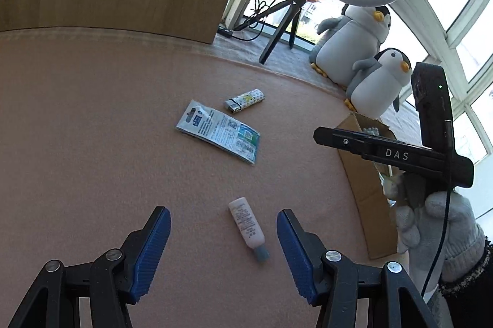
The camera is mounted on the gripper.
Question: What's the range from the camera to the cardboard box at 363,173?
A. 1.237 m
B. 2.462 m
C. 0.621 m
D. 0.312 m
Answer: D

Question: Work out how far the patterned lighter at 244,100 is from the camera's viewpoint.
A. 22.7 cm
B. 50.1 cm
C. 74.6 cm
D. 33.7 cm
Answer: D

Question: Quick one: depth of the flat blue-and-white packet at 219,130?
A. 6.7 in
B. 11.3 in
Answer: B

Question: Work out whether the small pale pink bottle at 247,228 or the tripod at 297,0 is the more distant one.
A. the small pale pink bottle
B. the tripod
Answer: B

